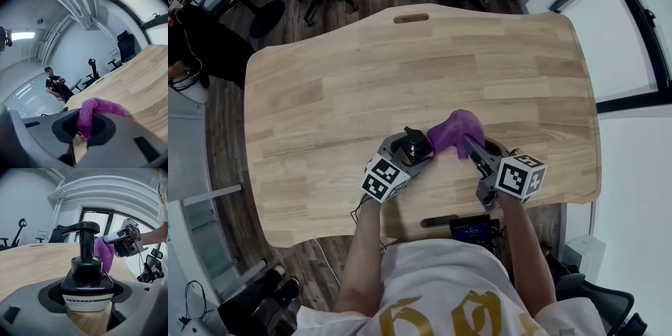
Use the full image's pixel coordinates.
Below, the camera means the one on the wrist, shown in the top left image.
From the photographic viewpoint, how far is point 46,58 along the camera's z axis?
199.3cm

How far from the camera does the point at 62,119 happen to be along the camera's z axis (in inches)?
2.39

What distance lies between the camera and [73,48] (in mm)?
1786

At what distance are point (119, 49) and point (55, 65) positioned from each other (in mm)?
2873

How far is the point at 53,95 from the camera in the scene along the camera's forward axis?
212.9 centimetres

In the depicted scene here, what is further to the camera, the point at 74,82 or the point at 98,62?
the point at 74,82

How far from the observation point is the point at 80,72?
224.8cm

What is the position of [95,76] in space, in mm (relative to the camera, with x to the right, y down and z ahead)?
(302, -212, 1333)

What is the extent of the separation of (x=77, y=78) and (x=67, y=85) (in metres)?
0.824

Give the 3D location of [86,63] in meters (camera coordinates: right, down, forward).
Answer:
(0.101, -0.869, 1.974)

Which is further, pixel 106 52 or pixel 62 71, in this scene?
pixel 62 71

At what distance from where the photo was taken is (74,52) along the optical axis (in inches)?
73.84

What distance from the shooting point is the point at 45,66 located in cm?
238.1

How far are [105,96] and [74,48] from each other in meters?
2.211

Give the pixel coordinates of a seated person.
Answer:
(55, 86)

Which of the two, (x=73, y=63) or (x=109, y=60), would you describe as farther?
(x=73, y=63)

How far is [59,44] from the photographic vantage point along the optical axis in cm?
181.8

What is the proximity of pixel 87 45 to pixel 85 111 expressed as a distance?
2160 mm
